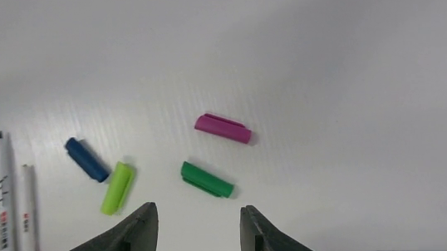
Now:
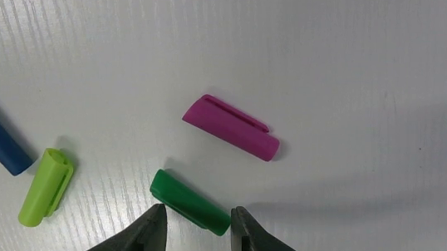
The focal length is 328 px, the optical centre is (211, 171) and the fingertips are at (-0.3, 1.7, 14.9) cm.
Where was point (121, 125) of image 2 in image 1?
[160, 141]
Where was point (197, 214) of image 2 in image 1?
[211, 185]
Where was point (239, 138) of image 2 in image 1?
[228, 132]
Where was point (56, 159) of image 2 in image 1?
[124, 166]
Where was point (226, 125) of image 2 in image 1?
[219, 126]
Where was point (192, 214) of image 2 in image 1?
[208, 186]
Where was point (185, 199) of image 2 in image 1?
[202, 177]
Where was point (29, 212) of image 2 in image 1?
[107, 205]
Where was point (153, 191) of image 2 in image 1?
[182, 176]
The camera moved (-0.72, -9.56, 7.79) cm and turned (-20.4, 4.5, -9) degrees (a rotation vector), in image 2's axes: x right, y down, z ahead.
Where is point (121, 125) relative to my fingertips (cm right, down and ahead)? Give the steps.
In image 1: (160, 141)
Lens distortion: small
Corrected for the turn = (160, 141) rotated by (20.4, -4.5, 9) degrees = (142, 1)
Shift in y = 1 - 125 = -124 px
Pixels from centre = 1 - 171 = -170 px
Depth = (focal length * move down - pixels from centre * move ahead) / shift = (328 * (-9.56) - (-170) * 7.79) / (-124) = (-3135.68 - (-1324.3)) / (-124) = -1811.38 / (-124) = 14.6 cm
Right of the camera = (x - centre x) * depth / focal length = (121 - 211) * 14.6 / 328 = -4.0 cm
Down from the camera = (y - centre y) * depth / focal length = (125 - 171) * 14.6 / 328 = -2.0 cm
Offset = (right, down, depth) - fingertips = (-4.0, -2.0, 14.6) - (-0.3, 1.7, 14.9) = (-3.7, -3.7, -0.3) cm
Between the fingers? no
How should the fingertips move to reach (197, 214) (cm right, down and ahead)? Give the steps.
In image 1: (211, 185)
Lens distortion: small
Corrected for the turn = (211, 185) rotated by (20.4, -4.5, 9) degrees = (192, 63)
Shift in y = 63 - 214 = -151 px
Pixels from centre = 63 - 171 = -108 px
Depth = (focal length * move down - pixels from centre * move ahead) / shift = (328 * (-9.56) - (-108) * 7.79) / (-151) = (-3135.68 - (-841.32)) / (-151) = -2294.36 / (-151) = 15.2 cm
Right of the camera = (x - centre x) * depth / focal length = (197 - 211) * 15.2 / 328 = -0.6 cm
Down from the camera = (y - centre y) * depth / focal length = (214 - 171) * 15.2 / 328 = 2.0 cm
Offset = (right, down, depth) - fingertips = (-0.6, 2.0, 15.2) - (-0.3, 1.7, 14.9) = (-0.3, 0.3, 0.3) cm
Between the fingers? yes
